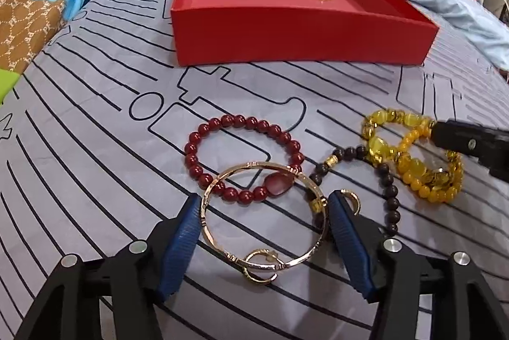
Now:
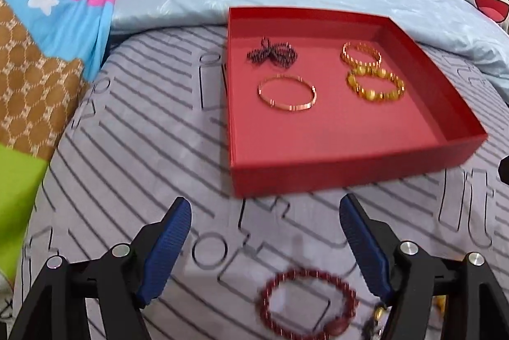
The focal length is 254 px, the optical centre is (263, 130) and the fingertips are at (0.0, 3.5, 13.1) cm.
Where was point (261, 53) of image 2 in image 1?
out of view
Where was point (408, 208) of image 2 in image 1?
[358, 83]
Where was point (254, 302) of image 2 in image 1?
[182, 150]
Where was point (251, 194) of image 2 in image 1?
[195, 64]
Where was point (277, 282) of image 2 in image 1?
[208, 129]
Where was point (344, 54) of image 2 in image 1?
out of view
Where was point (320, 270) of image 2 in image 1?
[256, 119]
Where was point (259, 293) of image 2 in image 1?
[187, 139]
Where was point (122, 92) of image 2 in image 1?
[96, 16]
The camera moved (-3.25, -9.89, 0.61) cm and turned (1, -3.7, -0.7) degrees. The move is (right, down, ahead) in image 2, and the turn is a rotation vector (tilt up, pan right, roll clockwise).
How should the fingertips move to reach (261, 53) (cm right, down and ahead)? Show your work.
Match in image 1: out of view, so can't triangulate
Depth by eye ≈ 29.7 cm
Right of the camera ≈ -0.2 cm
Down from the camera ≈ -9.4 cm
Offset = (right, down, depth) − fingertips = (-0.2, -9.4, 29.7) − (0.0, 3.5, 13.1) = (-0.2, -12.9, 16.6) cm
Between the fingers? no
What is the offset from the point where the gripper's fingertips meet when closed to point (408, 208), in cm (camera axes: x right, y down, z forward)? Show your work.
Match in image 1: (358, 83)
Lens distortion: too large to triangulate
Depth by eye ≈ 18.3 cm
Right of the camera ≈ 12.3 cm
Down from the camera ≈ 6.5 cm
Offset = (right, down, depth) − fingertips = (12.3, 6.5, 18.3) − (0.0, 3.5, 13.1) = (12.3, 3.0, 5.2) cm
Between the fingers? no
